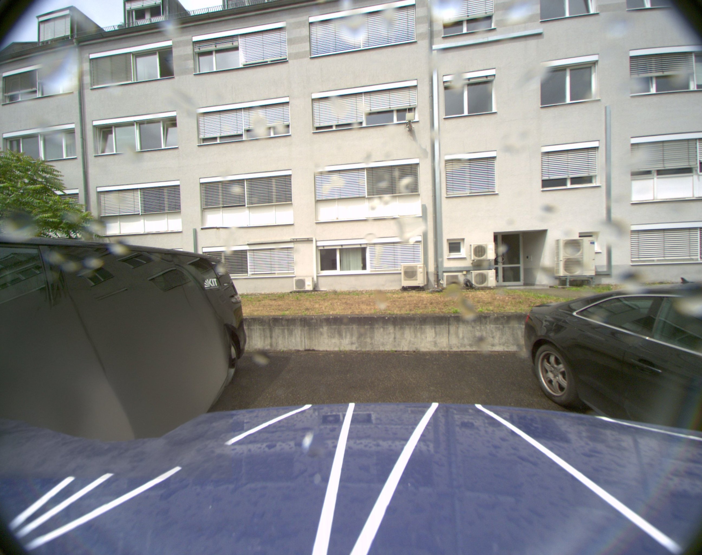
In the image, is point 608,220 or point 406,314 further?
point 608,220

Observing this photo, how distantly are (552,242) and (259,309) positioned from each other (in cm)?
1052

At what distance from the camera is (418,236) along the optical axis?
972 cm

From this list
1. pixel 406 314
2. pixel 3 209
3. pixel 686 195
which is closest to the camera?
pixel 406 314

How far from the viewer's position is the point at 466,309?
5.70 metres

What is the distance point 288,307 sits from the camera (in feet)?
24.2

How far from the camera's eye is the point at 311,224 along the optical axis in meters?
10.2

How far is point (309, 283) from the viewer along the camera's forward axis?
997cm

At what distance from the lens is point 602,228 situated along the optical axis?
8.84m

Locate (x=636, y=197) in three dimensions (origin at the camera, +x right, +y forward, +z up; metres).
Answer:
(10.21, 8.85, 2.97)

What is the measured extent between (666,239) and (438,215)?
790 cm

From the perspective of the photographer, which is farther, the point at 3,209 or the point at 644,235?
the point at 644,235

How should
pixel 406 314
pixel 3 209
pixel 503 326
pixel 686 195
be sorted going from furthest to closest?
pixel 686 195, pixel 3 209, pixel 406 314, pixel 503 326

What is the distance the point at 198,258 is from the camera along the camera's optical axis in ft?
36.0

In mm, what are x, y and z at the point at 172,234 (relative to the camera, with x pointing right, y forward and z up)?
(-8174, 11177, 2092)

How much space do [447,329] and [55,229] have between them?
13.1m

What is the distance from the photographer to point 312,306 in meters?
7.51

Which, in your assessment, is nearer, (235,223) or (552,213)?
(552,213)

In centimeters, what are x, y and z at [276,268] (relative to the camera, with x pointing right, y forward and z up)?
(-323, 1055, 50)

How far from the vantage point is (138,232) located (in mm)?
11501

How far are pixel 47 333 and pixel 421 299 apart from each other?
25.5 ft

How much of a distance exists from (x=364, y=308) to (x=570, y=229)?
332 inches

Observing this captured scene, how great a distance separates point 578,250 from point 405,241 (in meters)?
5.81
